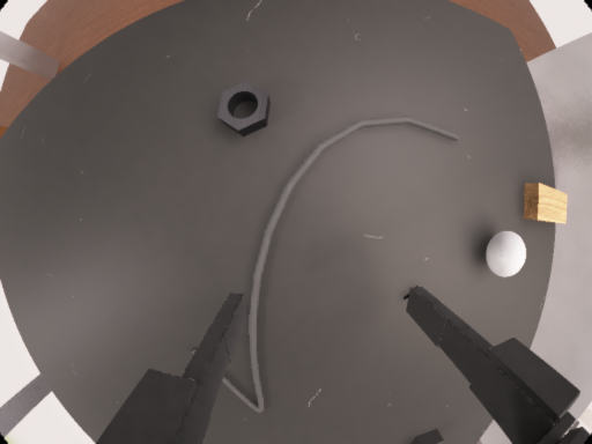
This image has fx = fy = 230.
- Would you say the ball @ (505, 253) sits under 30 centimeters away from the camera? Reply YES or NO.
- YES
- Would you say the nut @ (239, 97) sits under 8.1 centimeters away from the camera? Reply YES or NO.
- NO
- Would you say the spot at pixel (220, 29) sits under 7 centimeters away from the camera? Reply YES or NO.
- NO
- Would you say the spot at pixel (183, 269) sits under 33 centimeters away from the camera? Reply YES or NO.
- YES
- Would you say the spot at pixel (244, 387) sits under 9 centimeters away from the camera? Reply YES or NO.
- NO
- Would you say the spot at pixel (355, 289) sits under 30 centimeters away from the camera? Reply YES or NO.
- YES
